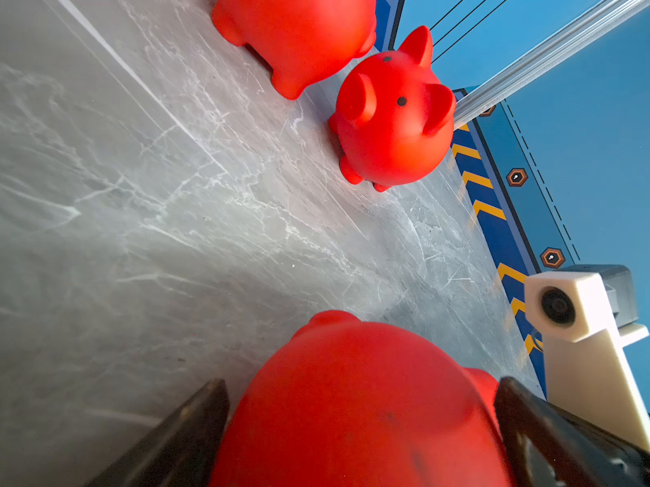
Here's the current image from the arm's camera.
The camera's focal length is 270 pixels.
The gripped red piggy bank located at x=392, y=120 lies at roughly 8.1 inches from the camera.
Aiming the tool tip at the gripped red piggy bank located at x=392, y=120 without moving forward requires 0.8 inches to the right and 2.8 inches up.
